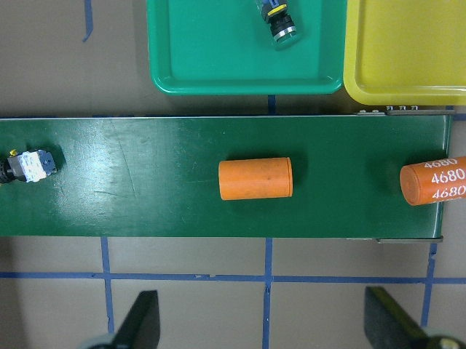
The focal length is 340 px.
Say the depth of the orange cylinder at (258,178).
Answer:
376 millimetres.
